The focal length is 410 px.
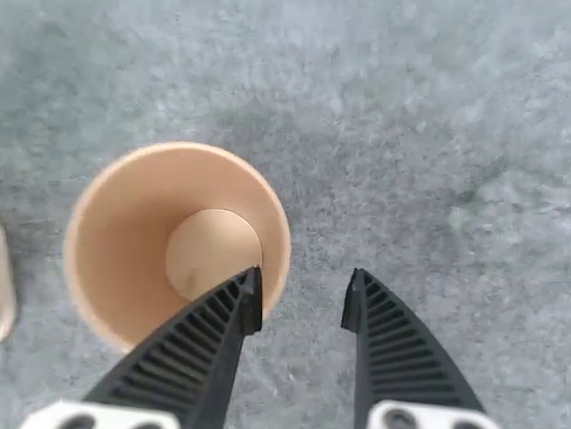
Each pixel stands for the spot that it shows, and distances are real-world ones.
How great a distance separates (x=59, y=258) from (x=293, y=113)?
0.155 meters

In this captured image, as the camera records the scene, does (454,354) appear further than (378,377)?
Yes

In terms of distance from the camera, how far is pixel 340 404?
218 mm

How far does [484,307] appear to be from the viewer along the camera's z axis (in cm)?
22.9

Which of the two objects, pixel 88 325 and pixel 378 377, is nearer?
pixel 378 377

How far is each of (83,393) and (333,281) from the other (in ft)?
0.471

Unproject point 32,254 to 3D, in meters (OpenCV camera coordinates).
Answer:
(-0.138, 0.022, 0.229)

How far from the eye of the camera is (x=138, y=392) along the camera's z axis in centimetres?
8.1

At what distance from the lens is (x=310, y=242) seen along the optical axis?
9.21 inches

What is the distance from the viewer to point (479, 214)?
239 millimetres

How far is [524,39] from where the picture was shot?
262 mm

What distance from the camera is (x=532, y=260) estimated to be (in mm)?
235

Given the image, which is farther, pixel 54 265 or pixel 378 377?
pixel 54 265

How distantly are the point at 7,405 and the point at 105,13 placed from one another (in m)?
0.231

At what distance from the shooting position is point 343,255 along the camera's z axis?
0.233 meters

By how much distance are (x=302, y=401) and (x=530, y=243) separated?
0.156 m

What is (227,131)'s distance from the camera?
0.808ft

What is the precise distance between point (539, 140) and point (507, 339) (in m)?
0.119

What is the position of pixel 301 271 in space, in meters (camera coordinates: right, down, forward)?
(0.009, 0.032, 0.231)

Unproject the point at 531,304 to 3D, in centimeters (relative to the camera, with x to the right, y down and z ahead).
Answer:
(13.8, 5.0, 23.0)

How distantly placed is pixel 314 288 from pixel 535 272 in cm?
12.6
